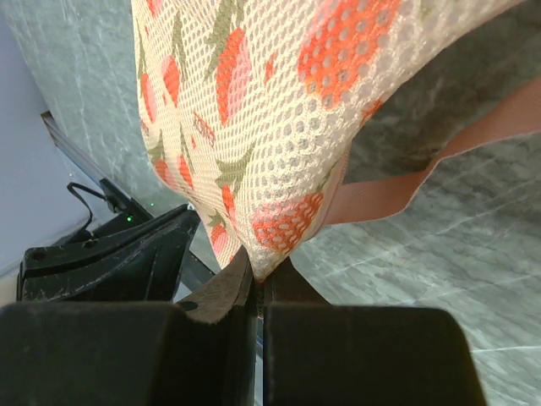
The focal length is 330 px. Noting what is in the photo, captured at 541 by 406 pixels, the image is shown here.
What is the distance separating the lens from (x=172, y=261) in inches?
10.36

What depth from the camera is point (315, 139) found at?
0.270ft

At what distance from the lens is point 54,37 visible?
14.24 inches

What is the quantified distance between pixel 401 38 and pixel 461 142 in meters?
0.078

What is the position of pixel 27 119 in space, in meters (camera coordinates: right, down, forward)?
(-0.446, -0.146, 0.587)

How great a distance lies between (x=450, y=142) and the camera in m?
0.132

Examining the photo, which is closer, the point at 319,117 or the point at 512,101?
the point at 319,117

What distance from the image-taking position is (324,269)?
0.249 metres

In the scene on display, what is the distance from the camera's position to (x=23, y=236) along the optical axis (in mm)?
702

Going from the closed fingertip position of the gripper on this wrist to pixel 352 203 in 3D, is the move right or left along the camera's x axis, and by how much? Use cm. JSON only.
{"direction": "right", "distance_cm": 4.3}

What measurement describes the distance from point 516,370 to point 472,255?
0.077 meters

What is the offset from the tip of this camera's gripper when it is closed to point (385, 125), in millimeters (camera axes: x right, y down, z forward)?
(54, -53, 1)

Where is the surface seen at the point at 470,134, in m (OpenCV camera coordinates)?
(0.073, -0.025, 0.124)

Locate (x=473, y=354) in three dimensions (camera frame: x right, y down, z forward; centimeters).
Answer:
(11.5, 9.0, 19.2)

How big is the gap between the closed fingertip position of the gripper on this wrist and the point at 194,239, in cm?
28.4

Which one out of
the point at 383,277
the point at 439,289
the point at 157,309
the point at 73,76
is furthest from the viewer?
the point at 73,76

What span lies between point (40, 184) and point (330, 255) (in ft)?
2.253

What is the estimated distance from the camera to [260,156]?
9.5cm

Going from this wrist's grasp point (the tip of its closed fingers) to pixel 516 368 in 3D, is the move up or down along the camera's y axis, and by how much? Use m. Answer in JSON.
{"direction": "down", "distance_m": 0.071}

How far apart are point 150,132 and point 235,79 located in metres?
0.117

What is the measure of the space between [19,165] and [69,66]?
0.356m

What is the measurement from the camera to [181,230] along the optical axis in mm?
252

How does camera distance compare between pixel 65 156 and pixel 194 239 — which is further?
pixel 65 156

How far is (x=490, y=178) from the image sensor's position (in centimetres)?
13.1

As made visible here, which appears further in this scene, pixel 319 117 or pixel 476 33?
pixel 476 33

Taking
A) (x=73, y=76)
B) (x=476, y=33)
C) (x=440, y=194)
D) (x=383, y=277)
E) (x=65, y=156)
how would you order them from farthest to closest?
(x=65, y=156) → (x=73, y=76) → (x=383, y=277) → (x=440, y=194) → (x=476, y=33)

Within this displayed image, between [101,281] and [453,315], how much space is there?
0.225m
